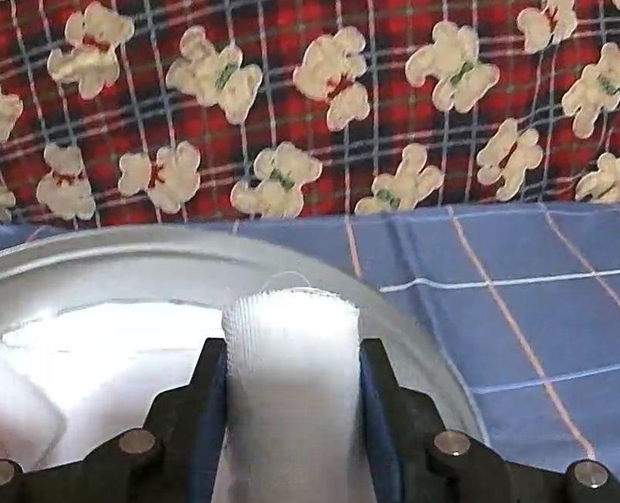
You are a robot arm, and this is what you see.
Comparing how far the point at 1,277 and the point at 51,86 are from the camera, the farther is the point at 51,86.
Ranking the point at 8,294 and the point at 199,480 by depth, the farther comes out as the point at 8,294.
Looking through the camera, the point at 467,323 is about 27 cm away.
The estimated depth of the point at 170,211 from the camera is 39 cm.
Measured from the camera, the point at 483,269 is 32 cm away.
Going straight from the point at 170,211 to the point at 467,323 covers 26 cm.
